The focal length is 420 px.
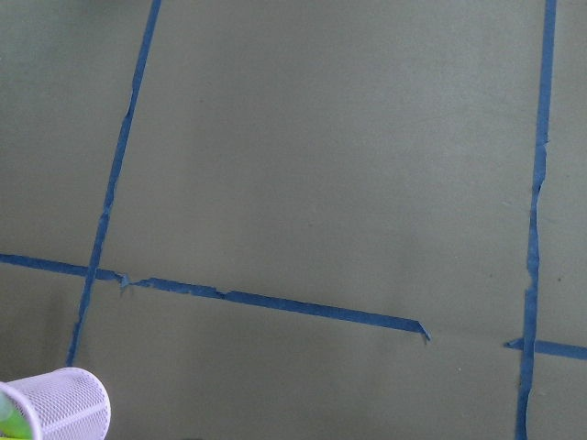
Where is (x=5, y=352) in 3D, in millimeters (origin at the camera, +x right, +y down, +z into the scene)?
(-276, 128, 404)

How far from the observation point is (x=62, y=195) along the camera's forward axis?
429 mm

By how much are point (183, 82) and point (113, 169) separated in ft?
0.374

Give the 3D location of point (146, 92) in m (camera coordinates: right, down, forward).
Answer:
(-0.154, -0.132, 0.442)

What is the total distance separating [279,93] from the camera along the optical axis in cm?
42.4

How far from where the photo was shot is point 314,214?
396mm

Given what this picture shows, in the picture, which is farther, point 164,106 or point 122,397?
point 164,106

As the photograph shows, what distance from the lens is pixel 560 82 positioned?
0.393 meters

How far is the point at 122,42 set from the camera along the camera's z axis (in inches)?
17.99

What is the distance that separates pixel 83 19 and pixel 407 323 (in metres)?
0.467

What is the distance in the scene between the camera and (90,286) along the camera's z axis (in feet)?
1.335

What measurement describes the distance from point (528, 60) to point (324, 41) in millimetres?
196

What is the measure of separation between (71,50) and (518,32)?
46.4cm

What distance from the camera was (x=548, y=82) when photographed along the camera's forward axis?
1.294 feet

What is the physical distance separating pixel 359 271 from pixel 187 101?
24.3cm

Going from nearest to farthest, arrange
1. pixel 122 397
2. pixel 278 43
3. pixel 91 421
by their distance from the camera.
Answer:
pixel 91 421 < pixel 122 397 < pixel 278 43

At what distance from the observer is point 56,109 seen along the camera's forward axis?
45.0cm

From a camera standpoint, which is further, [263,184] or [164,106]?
[164,106]

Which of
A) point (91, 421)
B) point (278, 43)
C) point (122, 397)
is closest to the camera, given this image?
point (91, 421)

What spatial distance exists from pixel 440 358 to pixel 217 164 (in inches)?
10.60

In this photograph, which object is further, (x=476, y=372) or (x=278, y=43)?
(x=278, y=43)

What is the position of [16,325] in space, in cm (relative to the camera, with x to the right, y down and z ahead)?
(-26.8, 10.4, 40.8)

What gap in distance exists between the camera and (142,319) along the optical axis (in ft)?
1.296
